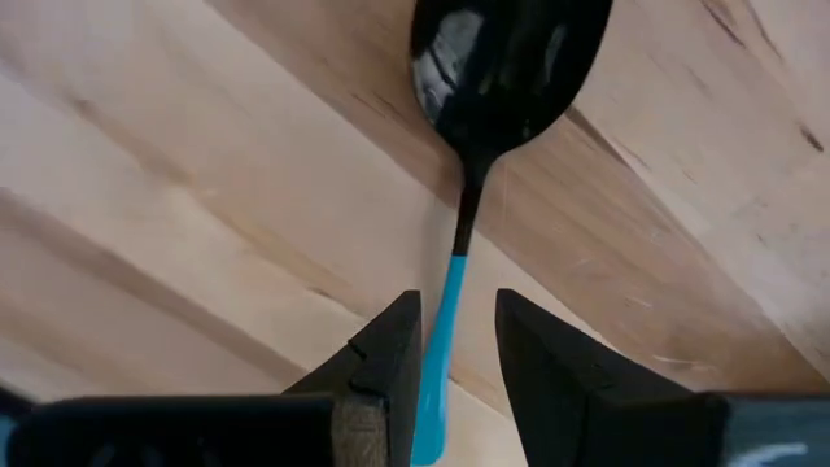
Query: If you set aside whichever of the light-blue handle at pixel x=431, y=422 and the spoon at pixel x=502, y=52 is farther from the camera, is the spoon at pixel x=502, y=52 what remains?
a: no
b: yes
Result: b
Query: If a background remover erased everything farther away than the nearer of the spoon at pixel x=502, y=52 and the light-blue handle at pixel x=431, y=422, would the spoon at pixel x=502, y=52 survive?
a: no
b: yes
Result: b
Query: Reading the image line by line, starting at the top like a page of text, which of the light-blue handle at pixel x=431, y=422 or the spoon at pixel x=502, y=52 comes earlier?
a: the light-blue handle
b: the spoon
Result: b
